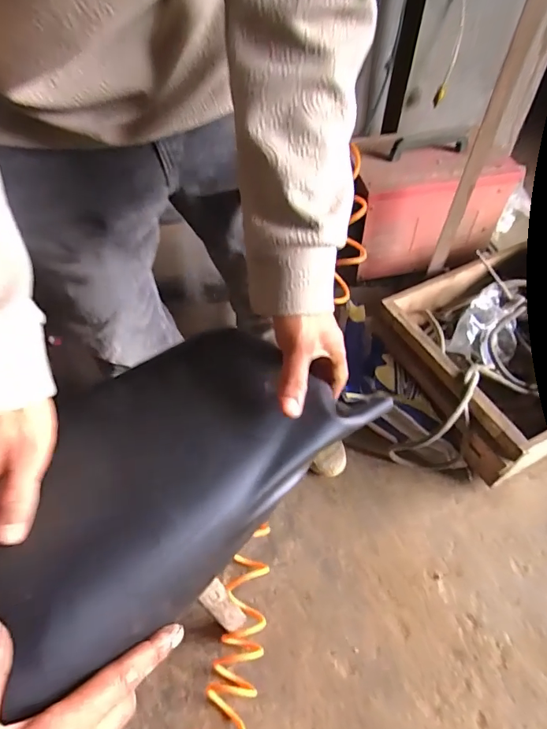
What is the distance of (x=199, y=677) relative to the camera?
76.7 centimetres

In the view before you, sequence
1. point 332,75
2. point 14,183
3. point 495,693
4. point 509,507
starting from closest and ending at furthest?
point 332,75 → point 14,183 → point 495,693 → point 509,507

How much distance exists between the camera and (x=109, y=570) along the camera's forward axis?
313 mm

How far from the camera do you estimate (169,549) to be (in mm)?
324

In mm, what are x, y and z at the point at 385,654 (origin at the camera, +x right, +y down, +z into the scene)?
(195, 504, 777)

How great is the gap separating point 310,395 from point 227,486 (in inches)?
4.32

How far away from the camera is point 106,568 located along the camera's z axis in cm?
31.4

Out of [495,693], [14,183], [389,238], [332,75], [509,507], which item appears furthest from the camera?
[389,238]

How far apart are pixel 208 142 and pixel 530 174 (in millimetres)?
1306

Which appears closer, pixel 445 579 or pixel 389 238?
pixel 445 579

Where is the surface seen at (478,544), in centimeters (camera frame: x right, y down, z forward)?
(39.7, 34.9, 86.7)

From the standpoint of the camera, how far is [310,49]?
12.51 inches

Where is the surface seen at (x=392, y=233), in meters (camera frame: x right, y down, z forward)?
(0.283, -0.311, 1.063)

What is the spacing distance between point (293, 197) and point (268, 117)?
0.06 m

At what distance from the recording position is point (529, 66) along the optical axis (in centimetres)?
113.6

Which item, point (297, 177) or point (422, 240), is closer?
point (297, 177)

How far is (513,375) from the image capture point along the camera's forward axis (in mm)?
999

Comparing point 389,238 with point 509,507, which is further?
point 389,238

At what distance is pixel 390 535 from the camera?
2.895 ft

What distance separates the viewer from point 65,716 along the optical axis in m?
0.27

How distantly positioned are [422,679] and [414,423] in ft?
1.46

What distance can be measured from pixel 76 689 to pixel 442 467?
0.78m

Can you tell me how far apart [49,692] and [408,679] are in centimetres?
68.3
